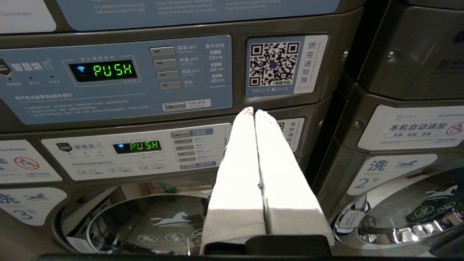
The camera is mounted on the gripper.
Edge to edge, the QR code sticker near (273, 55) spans 6.3 centimetres.
